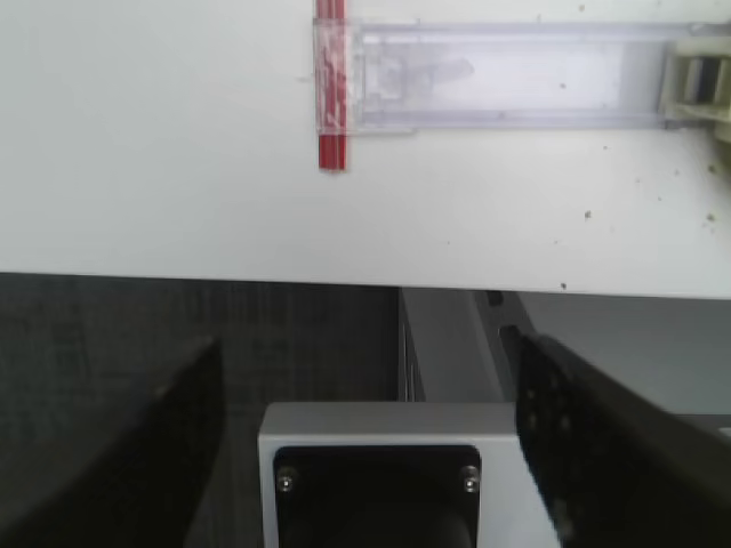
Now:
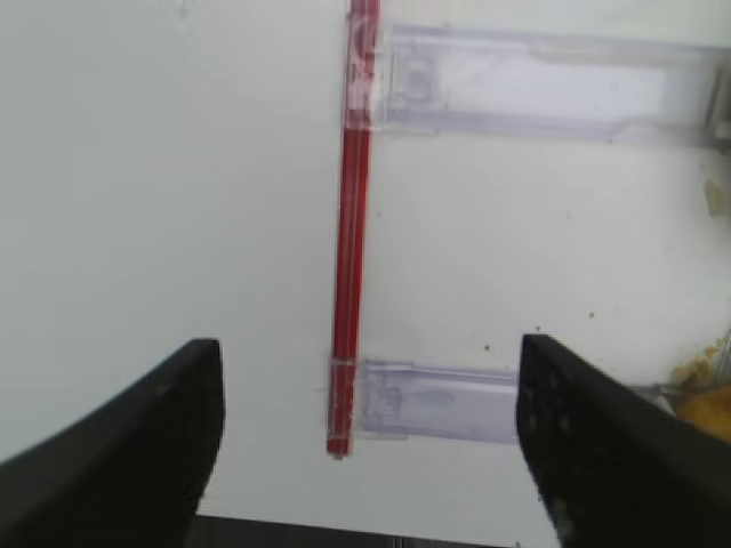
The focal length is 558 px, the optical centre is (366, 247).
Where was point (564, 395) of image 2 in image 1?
on the gripper
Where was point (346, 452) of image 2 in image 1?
[343, 167]
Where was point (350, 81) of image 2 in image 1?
out of view
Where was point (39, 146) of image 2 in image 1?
out of view
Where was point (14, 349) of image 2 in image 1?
out of view
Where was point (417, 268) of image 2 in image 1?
out of view
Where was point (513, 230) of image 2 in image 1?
out of view
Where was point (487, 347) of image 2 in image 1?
out of view
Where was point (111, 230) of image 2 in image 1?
out of view
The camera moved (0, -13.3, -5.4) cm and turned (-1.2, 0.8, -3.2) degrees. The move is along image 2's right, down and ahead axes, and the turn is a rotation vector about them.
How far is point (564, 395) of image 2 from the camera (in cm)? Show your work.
Match in image 1: it moves with the camera, so can't triangulate
Depth by eye ≈ 9.6 cm
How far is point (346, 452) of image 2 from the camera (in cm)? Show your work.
Match in image 1: (343, 167)
Lens distortion: small
Corrected for the turn = (343, 167) rotated by (1.2, -0.8, 3.2) degrees = (340, 154)
Disparity in y = 154 − 452 = -298 px
Pixels from centre = 154 − 247 = -93 px
Depth = (focal length × move down − pixels from centre × move ahead) / disparity = (558 × (-13.3) − (-93) × (-5.4)) / (-298) = (-7421.4 − 502.2) / (-298) = -7923.6 / (-298) = 26.6 cm
